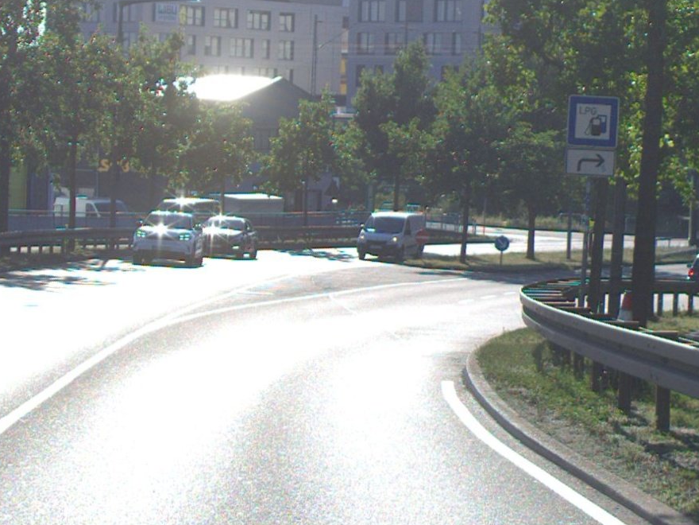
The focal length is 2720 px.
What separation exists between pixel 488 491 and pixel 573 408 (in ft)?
18.5

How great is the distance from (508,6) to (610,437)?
1796 cm

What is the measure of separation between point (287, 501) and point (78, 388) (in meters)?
9.74

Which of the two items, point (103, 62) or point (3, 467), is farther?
point (103, 62)

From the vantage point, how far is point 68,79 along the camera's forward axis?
237ft

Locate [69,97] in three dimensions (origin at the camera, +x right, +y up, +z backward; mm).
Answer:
(-7433, 4351, -72262)

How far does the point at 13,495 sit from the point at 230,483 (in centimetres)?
144

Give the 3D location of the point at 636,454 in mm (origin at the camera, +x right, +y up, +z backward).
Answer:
(1835, -1218, -17396)

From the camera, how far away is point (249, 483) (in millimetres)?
15897

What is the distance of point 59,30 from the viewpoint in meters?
73.0

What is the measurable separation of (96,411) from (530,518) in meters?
7.59

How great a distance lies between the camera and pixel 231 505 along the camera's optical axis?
14.8 m

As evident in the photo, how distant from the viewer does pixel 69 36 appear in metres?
74.9

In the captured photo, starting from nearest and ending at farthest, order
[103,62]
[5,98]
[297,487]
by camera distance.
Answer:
[297,487], [5,98], [103,62]

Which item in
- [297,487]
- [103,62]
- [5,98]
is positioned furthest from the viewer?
[103,62]

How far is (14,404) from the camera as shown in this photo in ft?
72.5

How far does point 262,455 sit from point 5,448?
67.1 inches

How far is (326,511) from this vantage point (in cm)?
1453

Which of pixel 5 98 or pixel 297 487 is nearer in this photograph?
pixel 297 487

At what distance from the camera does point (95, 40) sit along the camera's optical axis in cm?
7302

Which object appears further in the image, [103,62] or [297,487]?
[103,62]

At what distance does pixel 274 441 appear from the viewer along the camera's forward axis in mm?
18998

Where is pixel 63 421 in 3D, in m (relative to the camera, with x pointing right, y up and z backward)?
(-2.13, -1.18, -20.29)
